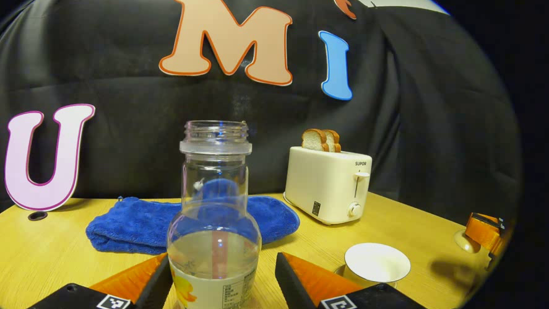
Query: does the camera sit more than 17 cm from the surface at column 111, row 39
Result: yes
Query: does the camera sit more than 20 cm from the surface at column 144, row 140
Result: yes
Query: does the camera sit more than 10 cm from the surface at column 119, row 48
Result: yes
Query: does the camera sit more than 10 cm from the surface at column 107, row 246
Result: yes
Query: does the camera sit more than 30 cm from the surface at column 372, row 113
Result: yes
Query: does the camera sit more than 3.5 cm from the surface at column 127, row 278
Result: yes
